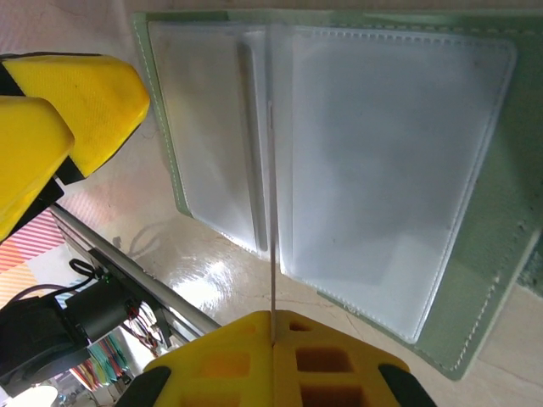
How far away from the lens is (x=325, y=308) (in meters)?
0.15

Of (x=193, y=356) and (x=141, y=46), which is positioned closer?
(x=193, y=356)

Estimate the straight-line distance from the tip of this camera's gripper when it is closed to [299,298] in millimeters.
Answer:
71

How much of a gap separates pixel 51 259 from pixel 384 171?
745 millimetres

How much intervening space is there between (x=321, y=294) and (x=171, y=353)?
0.09 meters

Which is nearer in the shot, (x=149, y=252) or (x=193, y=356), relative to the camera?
(x=193, y=356)

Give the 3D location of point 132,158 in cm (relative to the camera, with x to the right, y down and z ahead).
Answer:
(-9.5, -3.2, 23.5)

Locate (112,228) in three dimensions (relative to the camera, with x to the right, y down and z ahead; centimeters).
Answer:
(-16.6, 2.5, 35.5)

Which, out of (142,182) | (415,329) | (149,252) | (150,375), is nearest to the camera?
(150,375)

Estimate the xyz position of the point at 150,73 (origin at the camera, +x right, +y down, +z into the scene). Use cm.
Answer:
(-6.0, -6.7, 16.9)

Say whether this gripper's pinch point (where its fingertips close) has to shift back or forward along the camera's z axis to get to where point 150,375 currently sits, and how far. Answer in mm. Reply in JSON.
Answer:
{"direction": "back", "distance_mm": 32}

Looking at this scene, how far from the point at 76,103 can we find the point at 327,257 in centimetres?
12.3

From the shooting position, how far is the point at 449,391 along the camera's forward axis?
0.395 feet

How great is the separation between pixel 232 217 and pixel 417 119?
0.11m

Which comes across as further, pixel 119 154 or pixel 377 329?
pixel 119 154

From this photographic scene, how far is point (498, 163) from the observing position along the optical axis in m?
0.07

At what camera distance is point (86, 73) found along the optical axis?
134 mm

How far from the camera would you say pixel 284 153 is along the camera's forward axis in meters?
0.12

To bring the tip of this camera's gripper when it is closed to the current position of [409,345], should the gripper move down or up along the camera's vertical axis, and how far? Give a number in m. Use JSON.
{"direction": "down", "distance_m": 0.018}

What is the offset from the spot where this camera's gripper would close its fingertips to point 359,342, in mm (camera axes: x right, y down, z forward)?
(18, -5, -21)

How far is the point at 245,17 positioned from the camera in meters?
0.11

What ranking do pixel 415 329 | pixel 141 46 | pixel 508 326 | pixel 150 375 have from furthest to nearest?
pixel 141 46
pixel 415 329
pixel 508 326
pixel 150 375

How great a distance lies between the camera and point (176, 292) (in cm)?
30.5

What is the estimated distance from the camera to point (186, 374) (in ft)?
0.20

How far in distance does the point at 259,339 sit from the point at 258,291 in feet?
0.38

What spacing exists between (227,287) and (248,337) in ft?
0.47

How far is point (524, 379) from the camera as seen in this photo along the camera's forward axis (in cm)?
9.8
